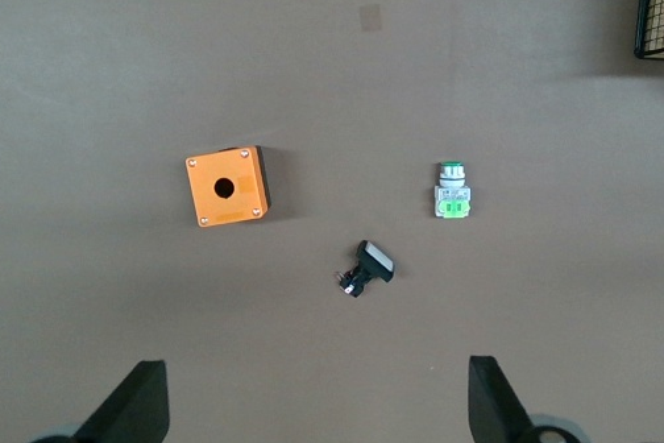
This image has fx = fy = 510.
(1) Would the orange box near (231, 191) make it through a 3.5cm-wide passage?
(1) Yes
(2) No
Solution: (2)
